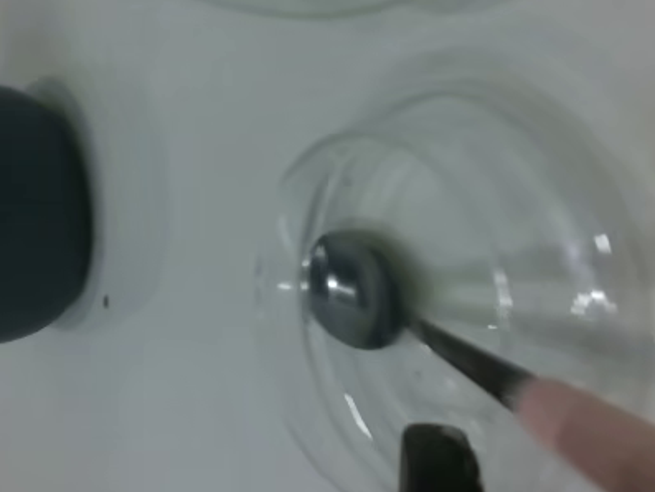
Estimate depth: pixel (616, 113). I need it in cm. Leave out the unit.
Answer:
16.9
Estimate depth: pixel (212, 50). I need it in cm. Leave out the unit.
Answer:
26.6
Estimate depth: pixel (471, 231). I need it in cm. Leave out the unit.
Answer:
19.7
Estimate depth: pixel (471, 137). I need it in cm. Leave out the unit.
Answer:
19.5
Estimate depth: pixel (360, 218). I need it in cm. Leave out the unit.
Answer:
22.2
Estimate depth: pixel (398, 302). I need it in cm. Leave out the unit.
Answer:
21.1
